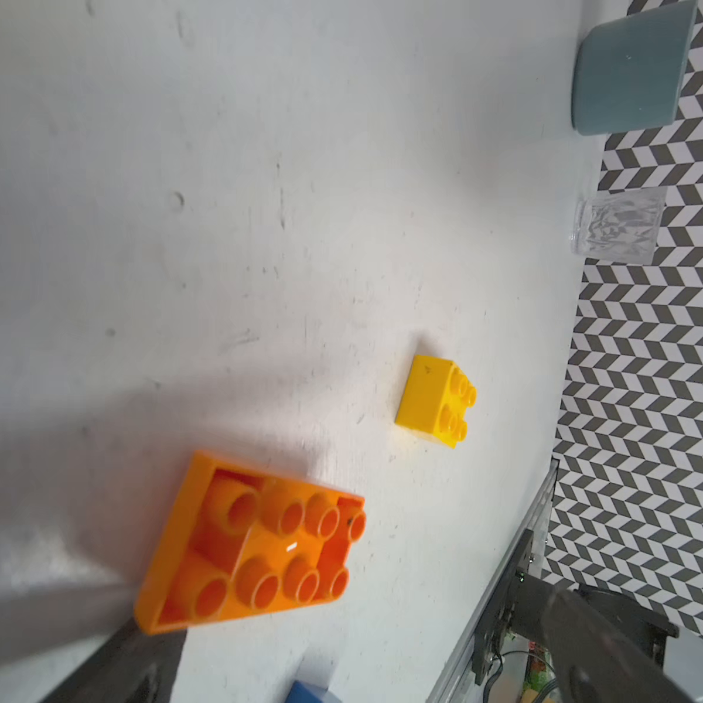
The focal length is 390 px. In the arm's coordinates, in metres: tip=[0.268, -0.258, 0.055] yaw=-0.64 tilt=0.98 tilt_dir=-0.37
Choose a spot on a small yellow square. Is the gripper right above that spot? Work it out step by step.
Small yellow square: at (437, 396)
Where the gripper would land: (308, 578)
Offset right in the picture ≈ 0.093 m
Offset up in the picture ≈ 0.023 m
Picture right, in the arm's axes = (cos(yaw), sin(yaw)) = (cos(-0.64), sin(-0.64)) = (0.802, -0.597)
Picture up, in the arm's axes = (-sin(yaw), cos(yaw)) = (0.597, 0.802)
Move = offset right * picture right + offset up * picture up = 0.093 * (0.802, -0.597) + 0.023 * (0.597, 0.802) = (0.088, -0.037) m
New position = tip + move = (0.268, -0.258) + (0.088, -0.037) = (0.356, -0.295) m
Distance to move = sqrt(0.088^2 + (-0.037)^2) = 0.095 m
Lined up (within 0.02 m)? 0.095 >= 0.02, so no
